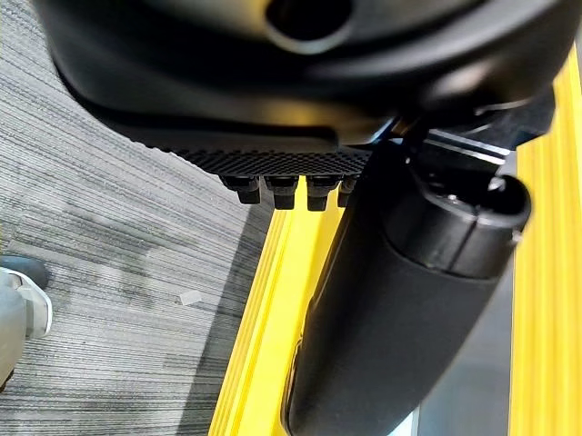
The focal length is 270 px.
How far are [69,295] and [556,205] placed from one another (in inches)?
25.59

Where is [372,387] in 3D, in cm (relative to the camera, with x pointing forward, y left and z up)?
(7.8, -1.9, -4.5)

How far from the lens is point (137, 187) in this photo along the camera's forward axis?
52.3 centimetres

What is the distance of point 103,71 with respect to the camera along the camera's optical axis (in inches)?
1.93

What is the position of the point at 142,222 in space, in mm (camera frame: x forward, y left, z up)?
(524, 306, 12)

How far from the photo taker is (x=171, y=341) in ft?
1.78

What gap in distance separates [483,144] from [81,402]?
0.64m

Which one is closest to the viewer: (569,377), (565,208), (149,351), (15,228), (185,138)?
(185,138)

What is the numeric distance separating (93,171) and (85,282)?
0.630 ft

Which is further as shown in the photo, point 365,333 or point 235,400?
point 235,400

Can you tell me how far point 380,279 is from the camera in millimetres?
61

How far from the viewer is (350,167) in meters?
0.08

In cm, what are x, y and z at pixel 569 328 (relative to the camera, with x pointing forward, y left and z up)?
(21.2, -20.6, -7.7)

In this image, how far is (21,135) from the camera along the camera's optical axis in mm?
428

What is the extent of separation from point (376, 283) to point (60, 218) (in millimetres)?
566

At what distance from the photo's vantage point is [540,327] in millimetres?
226

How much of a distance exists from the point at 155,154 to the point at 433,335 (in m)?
0.60

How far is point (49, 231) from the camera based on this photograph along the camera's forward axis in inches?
17.28

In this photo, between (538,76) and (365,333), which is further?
(365,333)

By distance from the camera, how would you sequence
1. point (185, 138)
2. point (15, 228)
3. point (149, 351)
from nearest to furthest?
point (185, 138) < point (15, 228) < point (149, 351)

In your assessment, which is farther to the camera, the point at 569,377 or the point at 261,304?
the point at 261,304

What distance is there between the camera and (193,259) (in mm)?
578
